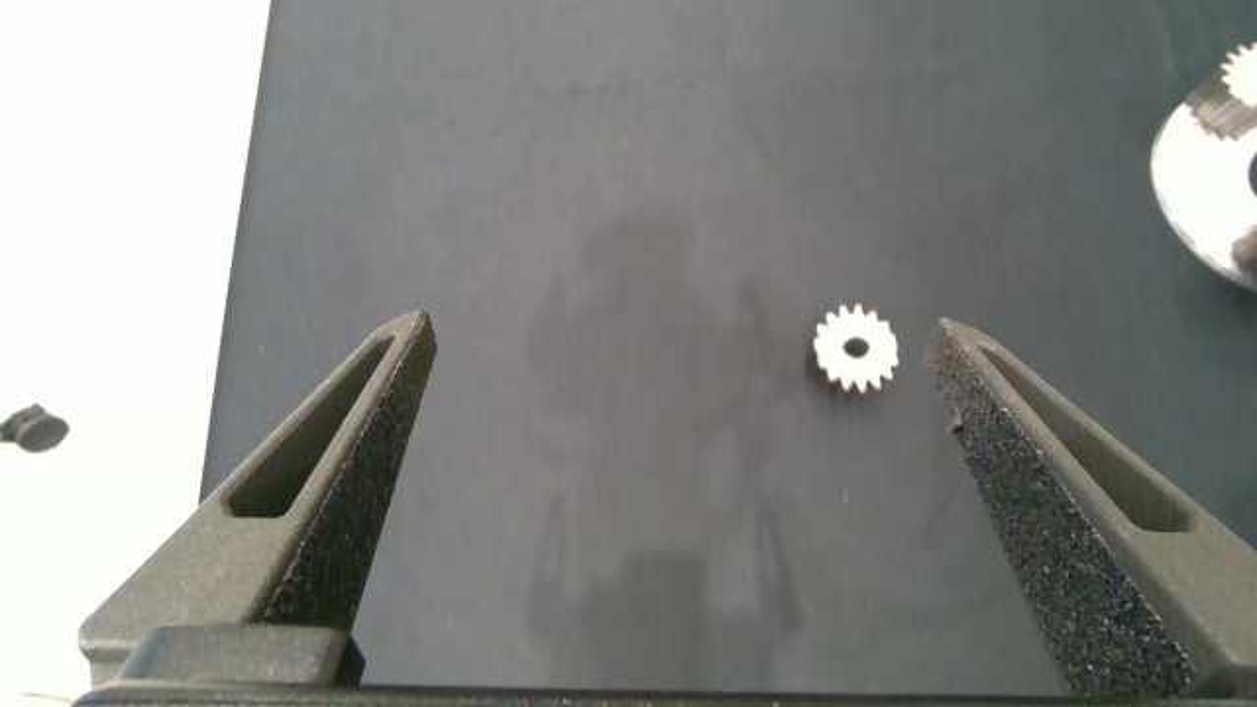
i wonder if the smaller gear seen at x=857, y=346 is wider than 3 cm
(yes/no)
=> yes
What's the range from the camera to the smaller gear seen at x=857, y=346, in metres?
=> ~0.336 m
